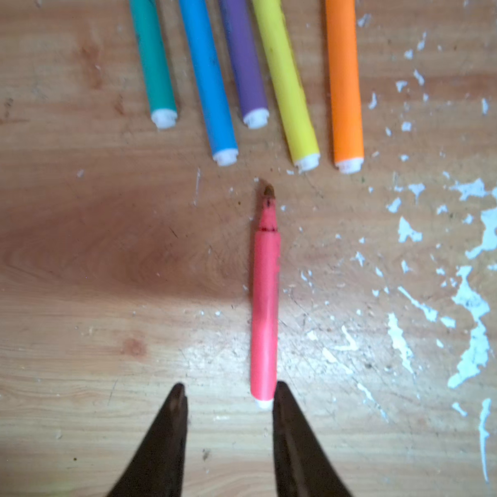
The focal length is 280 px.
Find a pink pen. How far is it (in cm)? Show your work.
Position in the image: (264, 300)
Edges: (262, 402), (268, 184)
Size in pixels = sqrt((268 - 262)^2 + (402 - 184)^2) = 218 px
Actual size ≈ 12.1 cm
Depth = focal length * actual size / size in pixels = 280 * 12.1 / 218 = 15.5 cm
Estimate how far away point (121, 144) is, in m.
0.174
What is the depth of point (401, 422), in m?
0.176
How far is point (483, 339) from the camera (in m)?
0.171
